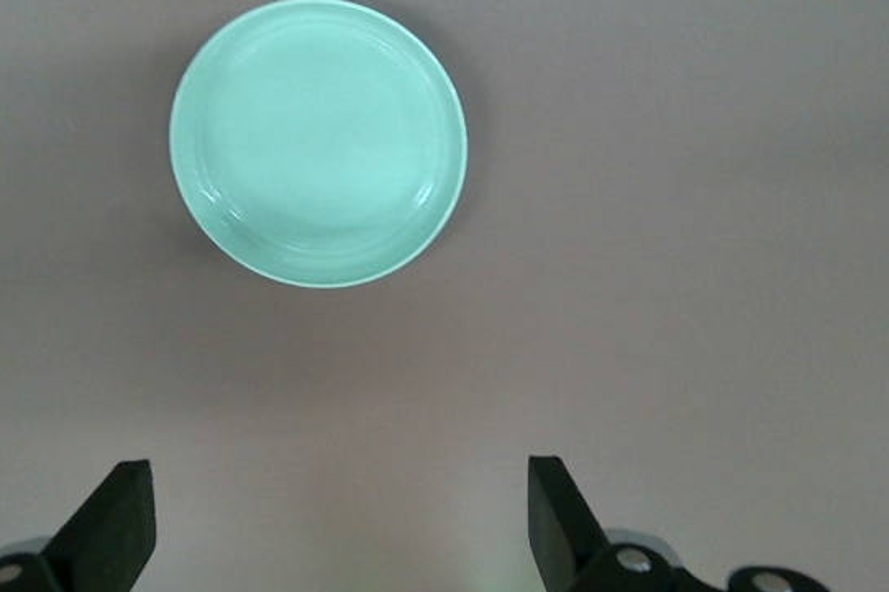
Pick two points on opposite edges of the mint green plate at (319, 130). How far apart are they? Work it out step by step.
Real size ≈ 19.7 cm
Edges: (171, 142), (466, 142)
Size in the image = 466 − 171 = 295 px
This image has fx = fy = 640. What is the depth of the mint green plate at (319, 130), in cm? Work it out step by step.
Distance = focal length × real size ÷ size in the image = 640 × 19.7 ÷ 295 = 42.7 cm
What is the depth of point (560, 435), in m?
0.536
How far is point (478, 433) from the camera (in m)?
0.537
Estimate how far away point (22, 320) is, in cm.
50.7
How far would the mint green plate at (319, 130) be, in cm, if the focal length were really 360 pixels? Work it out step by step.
Distance = focal length × real size ÷ size in the image = 360 × 19.7 ÷ 295 = 24.0 cm
